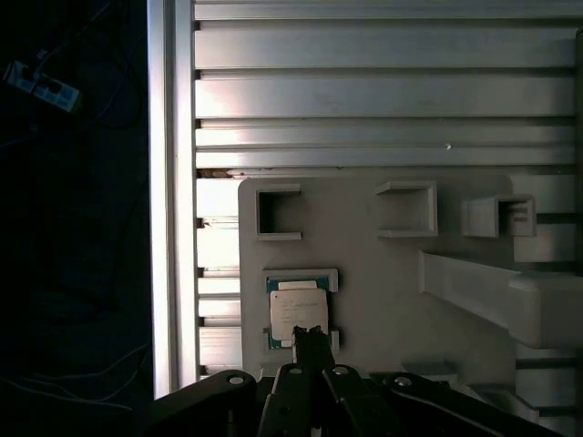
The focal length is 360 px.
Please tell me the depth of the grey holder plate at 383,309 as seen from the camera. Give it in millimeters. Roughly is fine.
roughly 284 millimeters
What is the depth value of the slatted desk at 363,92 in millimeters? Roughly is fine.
roughly 289 millimeters
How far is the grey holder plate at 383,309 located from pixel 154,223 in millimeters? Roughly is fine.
roughly 194 millimeters
